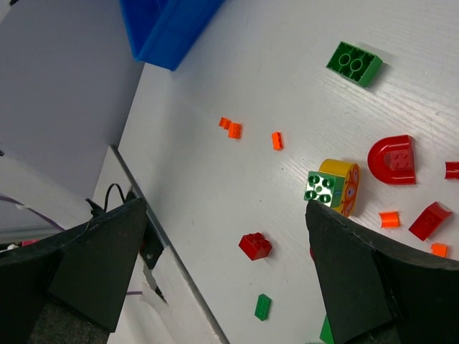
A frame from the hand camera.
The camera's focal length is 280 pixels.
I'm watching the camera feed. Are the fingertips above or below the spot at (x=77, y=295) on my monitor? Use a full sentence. In the image, the fingertips are above the spot at (x=77, y=295).
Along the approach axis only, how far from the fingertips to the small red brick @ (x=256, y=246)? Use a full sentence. Ignoring sideways offset, the small red brick @ (x=256, y=246) is ahead of the fingertips along the approach axis by 3.3 inches.
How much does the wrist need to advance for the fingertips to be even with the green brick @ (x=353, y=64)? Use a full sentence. Projected onto the approach axis, the distance from the fingertips to the green brick @ (x=353, y=64) comes to 8.0 inches.
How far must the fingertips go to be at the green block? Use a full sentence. The Euclidean distance from the gripper fingertips to the green block is 6.3 inches.
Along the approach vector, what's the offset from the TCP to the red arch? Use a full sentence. Projected onto the approach axis, the distance from the fingertips to the red arch comes to 4.0 inches.
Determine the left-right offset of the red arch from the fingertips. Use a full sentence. Compared with the fingertips, the red arch sits off to the side by 6.3 inches to the right.
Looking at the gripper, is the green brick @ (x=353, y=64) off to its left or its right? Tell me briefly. Measured against the claw, the green brick @ (x=353, y=64) lies right.
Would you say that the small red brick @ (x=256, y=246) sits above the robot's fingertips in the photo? No.
